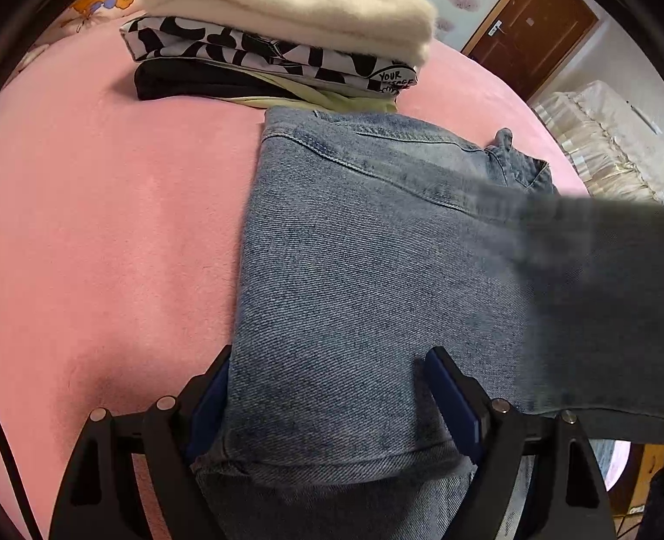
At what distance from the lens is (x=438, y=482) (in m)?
0.094

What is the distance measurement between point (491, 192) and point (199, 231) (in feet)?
0.716

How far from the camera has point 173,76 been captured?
0.158 metres

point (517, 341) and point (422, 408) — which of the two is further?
point (517, 341)

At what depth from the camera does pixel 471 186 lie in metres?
0.187

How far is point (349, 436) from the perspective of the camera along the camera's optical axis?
0.085 metres

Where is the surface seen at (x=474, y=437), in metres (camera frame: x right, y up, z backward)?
(0.042, -0.049, -0.058)

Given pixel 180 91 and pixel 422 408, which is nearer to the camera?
pixel 422 408

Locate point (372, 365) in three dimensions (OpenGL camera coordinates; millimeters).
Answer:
(17, -38, -102)

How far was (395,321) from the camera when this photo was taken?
0.378 feet

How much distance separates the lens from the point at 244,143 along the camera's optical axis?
163 mm

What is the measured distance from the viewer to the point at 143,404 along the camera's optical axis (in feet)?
0.260

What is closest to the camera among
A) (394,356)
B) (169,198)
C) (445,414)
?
(445,414)

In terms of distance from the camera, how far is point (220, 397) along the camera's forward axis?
79 mm

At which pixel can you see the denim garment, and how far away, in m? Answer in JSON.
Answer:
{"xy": [355, 281], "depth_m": 0.118}

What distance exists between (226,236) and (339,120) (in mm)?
126

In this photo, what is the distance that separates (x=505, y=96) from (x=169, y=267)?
1.093m

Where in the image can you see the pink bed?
(96, 246)

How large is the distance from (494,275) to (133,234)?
218 millimetres
